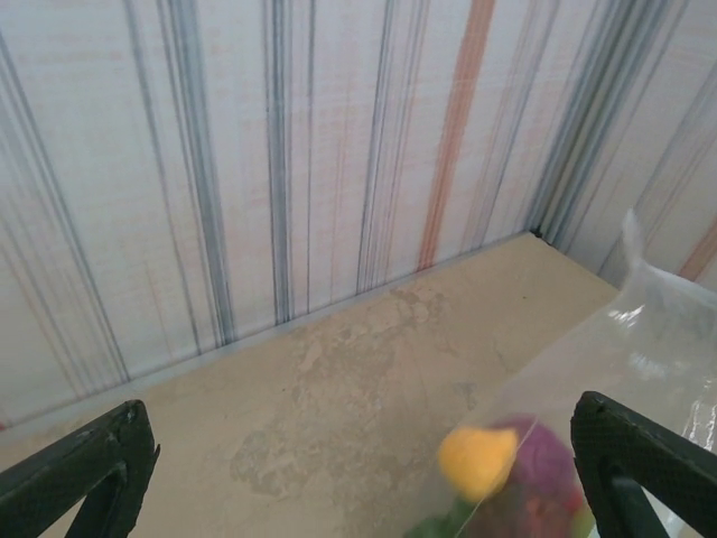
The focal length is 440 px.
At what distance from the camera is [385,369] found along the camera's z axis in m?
0.56

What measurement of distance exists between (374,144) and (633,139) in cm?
46.0

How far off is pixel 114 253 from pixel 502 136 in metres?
0.56

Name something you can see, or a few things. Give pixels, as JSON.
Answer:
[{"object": "bag", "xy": [661, 336]}]

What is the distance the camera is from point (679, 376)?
586 millimetres

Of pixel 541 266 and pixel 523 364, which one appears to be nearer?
pixel 523 364

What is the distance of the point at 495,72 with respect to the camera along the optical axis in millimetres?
590

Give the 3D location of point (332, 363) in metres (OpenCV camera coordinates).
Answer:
(-0.028, 0.124, 0.556)

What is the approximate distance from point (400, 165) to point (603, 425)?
53.4 centimetres

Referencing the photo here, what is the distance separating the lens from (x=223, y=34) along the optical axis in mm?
382

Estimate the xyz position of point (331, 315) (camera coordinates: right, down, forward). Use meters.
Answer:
(-0.033, 0.070, 0.624)

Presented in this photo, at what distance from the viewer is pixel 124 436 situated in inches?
3.51

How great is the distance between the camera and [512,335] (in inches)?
24.45

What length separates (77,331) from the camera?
461 mm

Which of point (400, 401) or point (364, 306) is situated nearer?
point (400, 401)

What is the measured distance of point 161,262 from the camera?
47.1cm

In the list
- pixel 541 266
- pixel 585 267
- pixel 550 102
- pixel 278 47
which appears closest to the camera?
pixel 278 47

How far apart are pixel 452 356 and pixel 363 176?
0.868 ft
